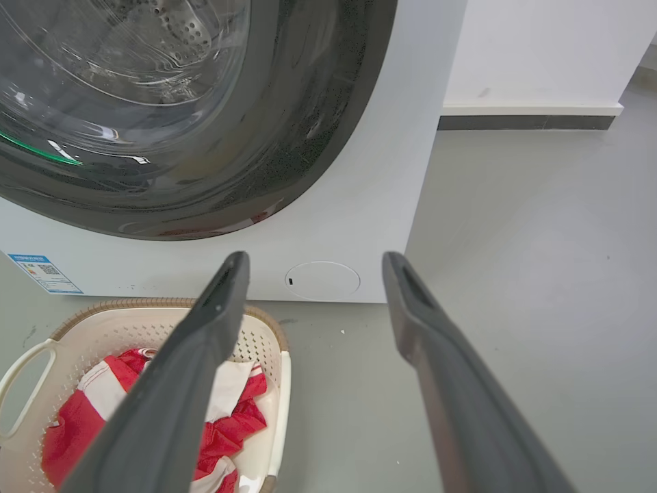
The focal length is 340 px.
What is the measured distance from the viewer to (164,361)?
72mm

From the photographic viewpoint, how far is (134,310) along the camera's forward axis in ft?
1.436

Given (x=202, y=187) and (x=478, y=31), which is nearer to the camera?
(x=202, y=187)

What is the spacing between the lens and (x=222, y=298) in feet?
0.296

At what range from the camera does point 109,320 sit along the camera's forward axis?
44.1 centimetres

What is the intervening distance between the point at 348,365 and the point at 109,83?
0.485 m

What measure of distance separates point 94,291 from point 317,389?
0.424m

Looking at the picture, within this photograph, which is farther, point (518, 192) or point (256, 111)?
point (518, 192)

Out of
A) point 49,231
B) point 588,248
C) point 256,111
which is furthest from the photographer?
point 588,248

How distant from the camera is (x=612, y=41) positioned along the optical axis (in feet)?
2.597

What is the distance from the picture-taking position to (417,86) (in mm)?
291

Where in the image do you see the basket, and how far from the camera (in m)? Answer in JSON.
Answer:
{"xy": [99, 336], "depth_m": 0.444}

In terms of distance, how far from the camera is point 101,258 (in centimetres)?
49.1

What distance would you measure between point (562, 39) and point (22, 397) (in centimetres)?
129.8

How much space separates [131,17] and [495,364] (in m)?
0.640

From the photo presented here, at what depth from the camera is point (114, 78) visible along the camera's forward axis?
0.329 m

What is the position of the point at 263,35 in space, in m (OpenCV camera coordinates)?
(-0.048, -0.157, 0.243)

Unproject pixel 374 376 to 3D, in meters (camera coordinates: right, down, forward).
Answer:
(0.068, 0.198, 0.519)
